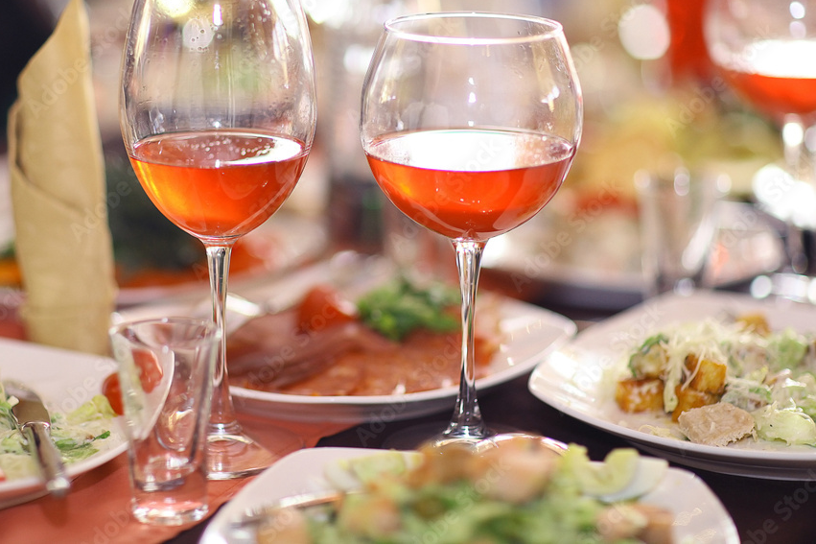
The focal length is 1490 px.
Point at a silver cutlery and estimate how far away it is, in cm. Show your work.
Location: (38, 436)
Opposite edges: (15, 382), (63, 494)
Apparent size = √((63 − 15)² + (494 − 382)²) = 122 px
True size ≈ 5.0 cm
Distance = focal length × true size ÷ apparent size = 1490 × 5.0 ÷ 122 = 61.1 cm
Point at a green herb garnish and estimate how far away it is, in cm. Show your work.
Location: (409, 308)
Opposite edges: (358, 310), (459, 302)
Apparent size = √((459 − 358)² + (310 − 302)²) = 101 px
True size ≈ 5.2 cm
Distance = focal length × true size ÷ apparent size = 1490 × 5.2 ÷ 101 = 76.7 cm
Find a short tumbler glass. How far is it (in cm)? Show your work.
Location: (166, 413)
Opposite edges: (164, 318), (170, 523)
Apparent size = √((170 − 164)² + (523 − 318)²) = 205 px
True size ≈ 8.0 cm
Distance = focal length × true size ÷ apparent size = 1490 × 8.0 ÷ 205 = 58.1 cm
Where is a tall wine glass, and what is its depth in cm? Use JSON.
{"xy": [221, 136], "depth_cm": 64.4}
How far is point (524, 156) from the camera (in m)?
0.63
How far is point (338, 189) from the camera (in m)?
0.96
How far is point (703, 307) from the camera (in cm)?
77.1
